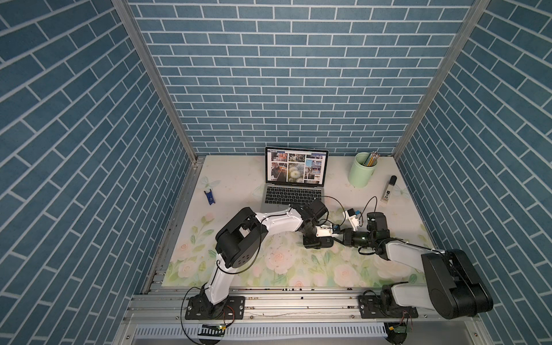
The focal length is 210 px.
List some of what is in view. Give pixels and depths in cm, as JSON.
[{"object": "mint green pencil cup", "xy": [359, 177], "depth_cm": 107.2}, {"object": "bundle of coloured pencils", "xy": [371, 160], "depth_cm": 100.6}]
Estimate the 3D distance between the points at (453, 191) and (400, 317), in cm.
51.5
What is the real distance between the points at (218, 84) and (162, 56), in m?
0.23
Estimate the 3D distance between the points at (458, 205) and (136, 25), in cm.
137.2
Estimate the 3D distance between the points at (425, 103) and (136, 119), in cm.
122.9
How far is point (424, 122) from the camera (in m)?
1.02
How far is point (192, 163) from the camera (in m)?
1.26
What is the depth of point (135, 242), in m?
0.79
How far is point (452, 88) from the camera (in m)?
0.85
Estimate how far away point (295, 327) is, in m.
0.72
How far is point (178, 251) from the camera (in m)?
0.89
